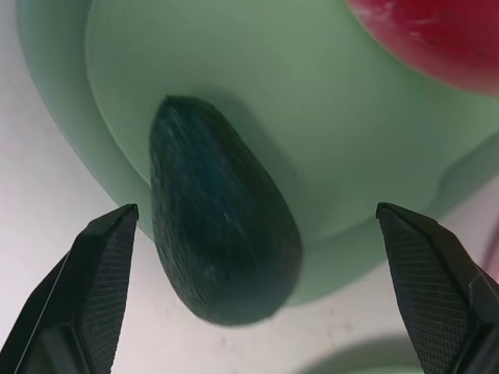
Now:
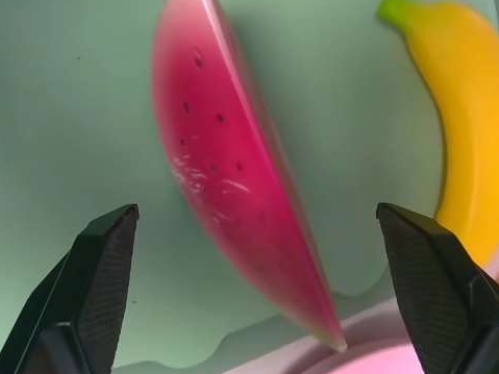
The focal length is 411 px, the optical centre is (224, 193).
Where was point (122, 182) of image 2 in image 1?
[323, 56]
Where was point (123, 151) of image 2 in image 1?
[315, 26]
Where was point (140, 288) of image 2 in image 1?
[366, 154]
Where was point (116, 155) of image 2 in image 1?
[310, 33]
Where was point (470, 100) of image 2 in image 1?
out of view
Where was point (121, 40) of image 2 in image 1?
out of view
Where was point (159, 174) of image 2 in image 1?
[353, 37]
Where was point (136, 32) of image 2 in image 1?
out of view
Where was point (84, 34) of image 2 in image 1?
out of view
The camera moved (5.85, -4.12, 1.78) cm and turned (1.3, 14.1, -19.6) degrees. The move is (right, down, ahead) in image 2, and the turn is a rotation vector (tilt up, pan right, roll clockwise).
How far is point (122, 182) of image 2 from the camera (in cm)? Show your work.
Match in image 1: (323, 56)
Lens distortion: small
Without the rotation = (323, 56) rotated by (-1.3, -14.1, 19.6) degrees = (258, 94)
Shift in x = 258 - 122 = 136 px
Pixels from centre = 258 - 224 = 34 px
Depth = (focal length * move right - pixels from centre * move ahead) / shift = (411 * 5.85 - 34 * 1.78) / 136 = (2404.35 - 60.52) / 136 = 2343.83 / 136 = 17.2 cm
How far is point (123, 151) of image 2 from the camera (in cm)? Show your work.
Match in image 1: (315, 26)
Lens distortion: small
Without the rotation = (315, 26) rotated by (-1.3, -14.1, 19.6) degrees = (261, 64)
Shift in x = 261 - 123 = 138 px
Pixels from centre = 261 - 224 = 37 px
Depth = (focal length * move right - pixels from centre * move ahead) / shift = (411 * 5.85 - 37 * 1.78) / 138 = (2404.35 - 65.86) / 138 = 2338.49 / 138 = 16.9 cm
